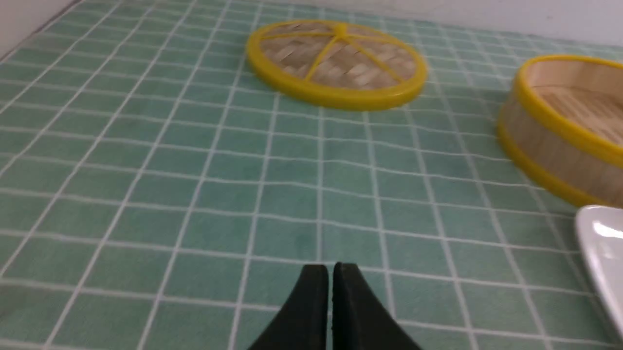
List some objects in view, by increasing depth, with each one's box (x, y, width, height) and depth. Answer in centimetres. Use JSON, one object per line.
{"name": "white plate", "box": [576, 206, 47, 131], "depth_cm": 34.1}
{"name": "yellow round basket", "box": [498, 55, 125, 152], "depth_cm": 37.8}
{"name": "yellow round lid", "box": [247, 20, 180, 90], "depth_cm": 49.9}

